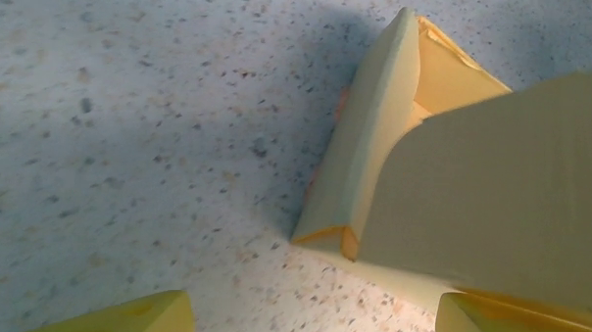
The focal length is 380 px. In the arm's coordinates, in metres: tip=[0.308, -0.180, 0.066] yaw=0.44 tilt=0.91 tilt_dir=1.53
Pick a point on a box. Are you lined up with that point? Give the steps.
Box: pixel (466, 182)
Going straight down, the gripper lands at: (237, 304)
Error right in the picture ≈ 0.026 m
Error up in the picture ≈ 0.030 m
Picture right, in the arm's axes = (cos(yaw), sin(yaw)) = (cos(0.44), sin(0.44)) = (0.905, 0.426)
Picture up, in the arm's axes = (-sin(yaw), cos(yaw)) = (-0.426, 0.905)
Move = error right * picture right + error up * picture up = 0.026 * (0.905, 0.426) + 0.030 * (-0.426, 0.905) = (0.011, 0.038) m
Goal = tip + move = (0.308, -0.180) + (0.011, 0.038) = (0.319, -0.142) m
Distance to move = sqrt(0.011^2 + 0.038^2) = 0.040 m
Lined up (within 0.02 m)? 0.040 >= 0.02, so no
